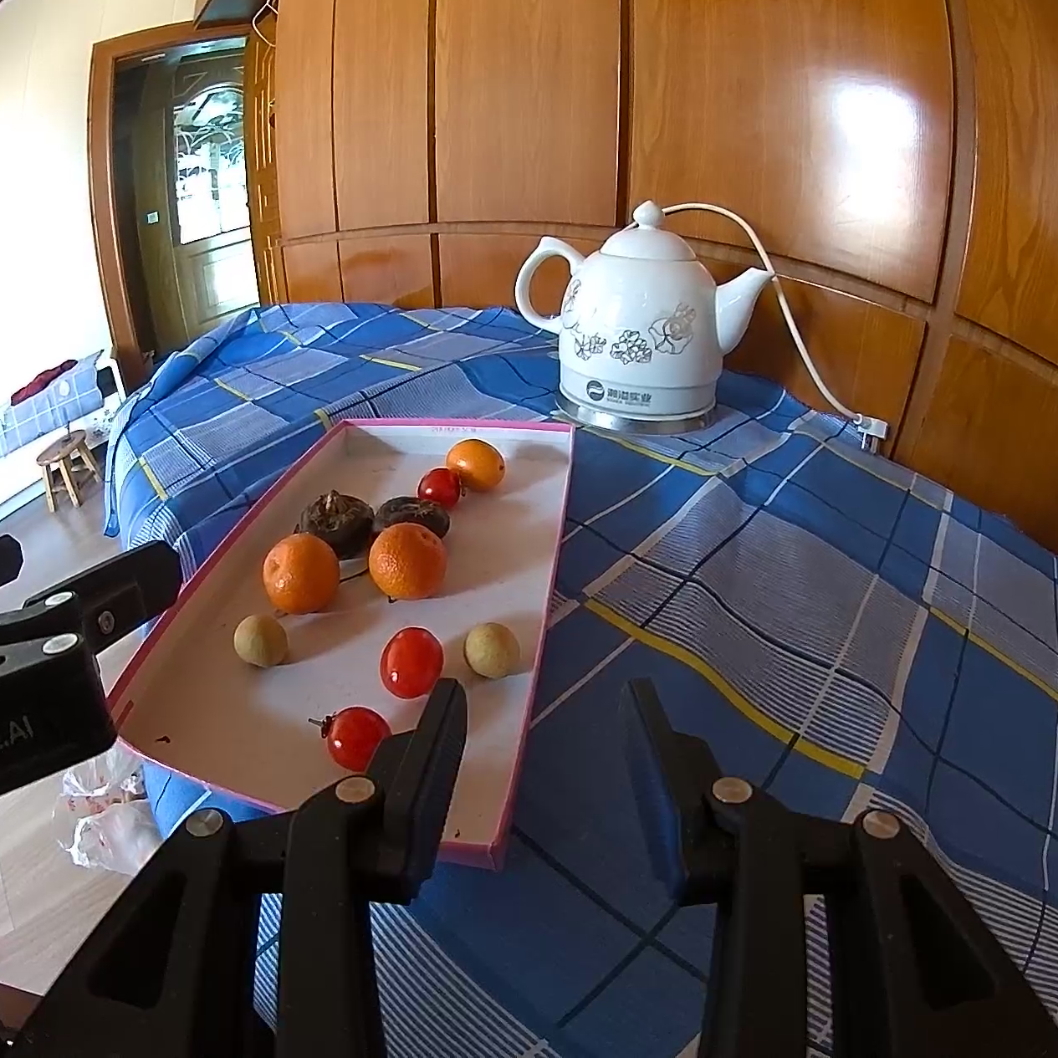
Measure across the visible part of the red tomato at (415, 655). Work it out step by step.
Physical span ≈ 3.0 cm
Opposite edges: (392, 694), (429, 632)
Span in pixels = √((429 − 392)² + (694 − 632)²) = 72 px
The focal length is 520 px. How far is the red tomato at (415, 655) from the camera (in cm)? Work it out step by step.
Depth = focal length × physical span / span in pixels = 520 × 3.0 / 72 = 21.7 cm
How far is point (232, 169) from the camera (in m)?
2.704
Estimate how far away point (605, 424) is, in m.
0.430
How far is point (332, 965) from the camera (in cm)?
4.1
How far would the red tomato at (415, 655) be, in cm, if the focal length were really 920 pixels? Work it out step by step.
Depth = focal length × physical span / span in pixels = 920 × 3.0 / 72 = 38.3 cm
